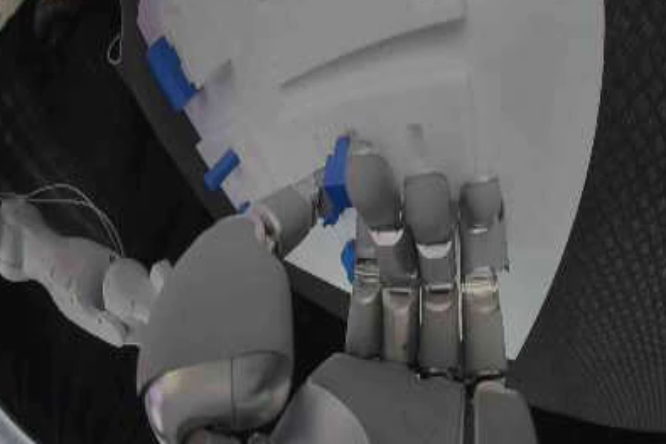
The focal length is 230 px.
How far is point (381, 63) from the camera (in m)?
0.094
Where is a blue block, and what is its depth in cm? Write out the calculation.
Position in the image: (230, 161)
Edge pixels: (206, 187), (236, 154)
Size in the image = √((236 − 206)² + (187 − 154)²) = 45 px
Physical size ≈ 3.8 cm
Distance from the camera = focal length × physical size / size in the image = 230 × 3.8 / 45 = 19.4 cm
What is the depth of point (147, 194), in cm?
47.7
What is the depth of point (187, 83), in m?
0.176
